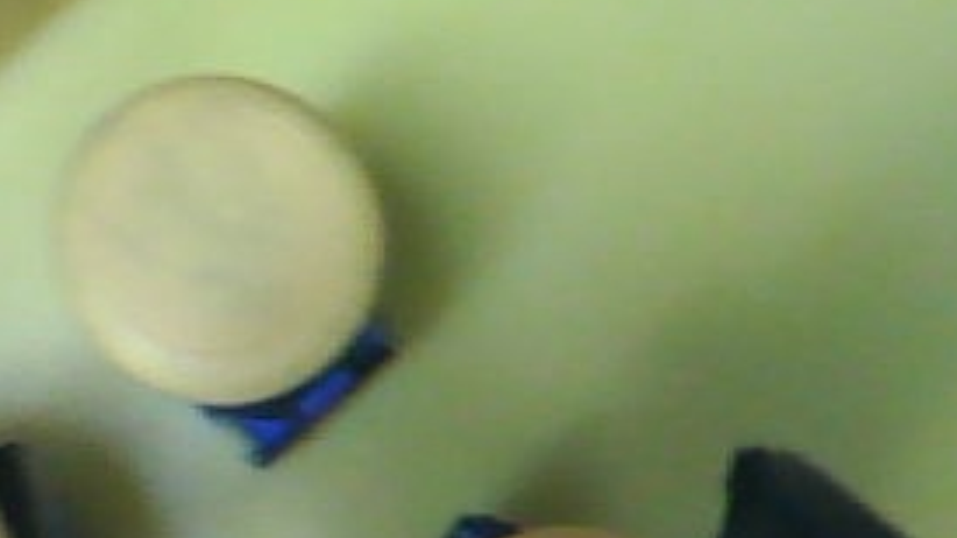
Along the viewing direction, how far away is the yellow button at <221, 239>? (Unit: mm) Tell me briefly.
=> I'd say 195 mm.
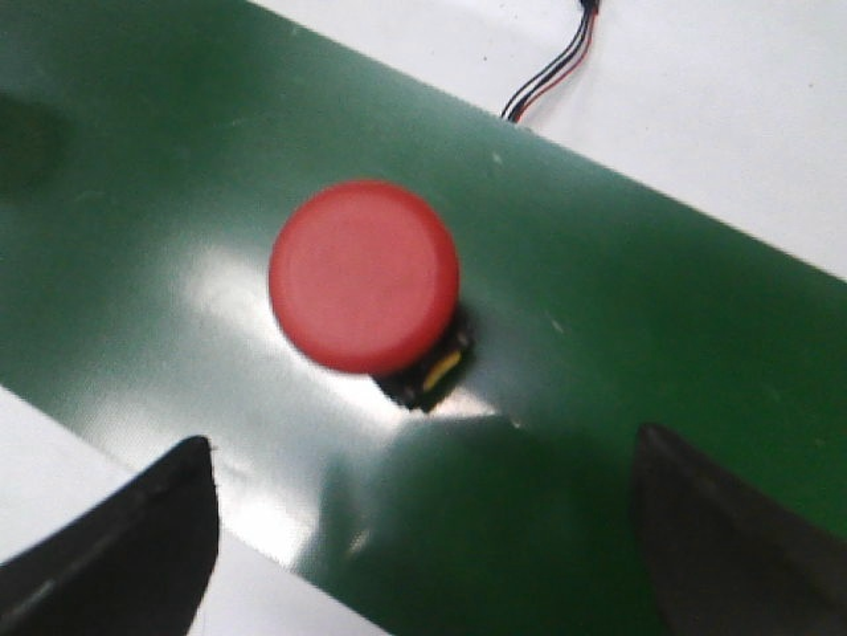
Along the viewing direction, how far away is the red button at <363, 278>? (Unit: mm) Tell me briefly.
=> I'd say 121 mm.
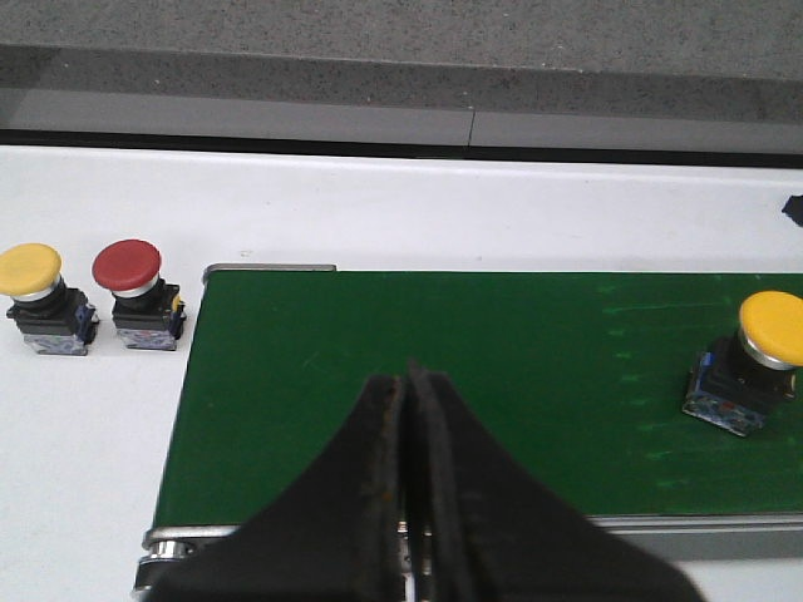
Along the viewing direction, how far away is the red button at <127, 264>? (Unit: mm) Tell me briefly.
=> I'd say 360 mm.
